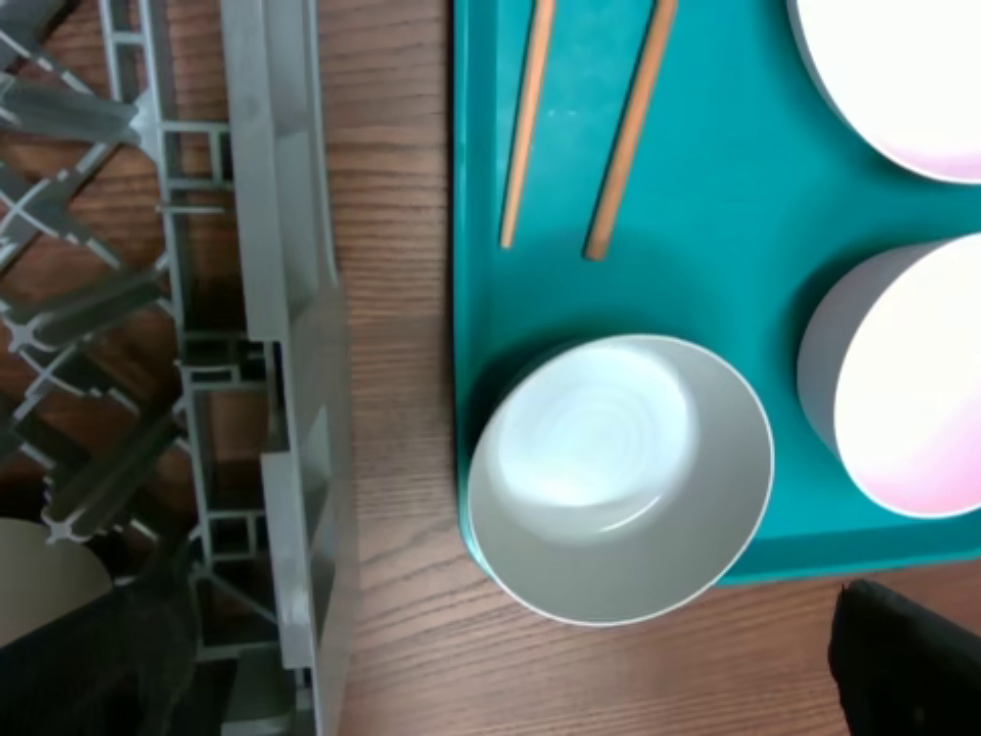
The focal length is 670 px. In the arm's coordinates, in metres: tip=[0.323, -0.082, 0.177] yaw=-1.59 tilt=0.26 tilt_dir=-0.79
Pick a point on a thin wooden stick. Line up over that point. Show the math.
Thin wooden stick: pixel (622, 176)
Spot straight below the gripper: (431, 334)
Gap right in the image ≈ 0.075 m
Gap up in the image ≈ 0.061 m
Image right, in the arm's axes = (cos(yaw), sin(yaw)) = (cos(-1.59), sin(-1.59)) = (-0.019, -1.000)
Image up, in the arm's axes = (-sin(yaw), cos(yaw)) = (1.000, -0.019)
Move = gap right · image right + gap up · image up = 0.075 · (-0.019, -1.000) + 0.061 · (1.000, -0.019) = (0.060, -0.076) m
Goal = tip + move = (0.323, -0.082) + (0.060, -0.076) = (0.383, -0.158) m
Length of the move = √(0.060² + (-0.076)²) = 0.097 m
Lined up before the move (within 0.02 m)? 0.097 ≥ 0.02, so no
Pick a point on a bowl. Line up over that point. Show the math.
Bowl: pixel (622, 471)
Spot straight below the gripper: (431, 334)
Gap right in the image ≈ 0.081 m
Gap up in the image ≈ -0.063 m
Image right, in the arm's axes = (cos(yaw), sin(yaw)) = (cos(-1.59), sin(-1.59)) = (-0.019, -1.000)
Image up, in the arm's axes = (-sin(yaw), cos(yaw)) = (1.000, -0.019)
Move = gap right · image right + gap up · image up = 0.081 · (-0.019, -1.000) + (-0.063) · (1.000, -0.019) = (-0.065, -0.080) m
Goal = tip + move = (0.323, -0.082) + (-0.065, -0.080) = (0.258, -0.162) m
Length of the move = √((-0.065)² + (-0.080)²) = 0.103 m
Lined up before the move (within 0.02 m)? 0.103 ≥ 0.02, so no
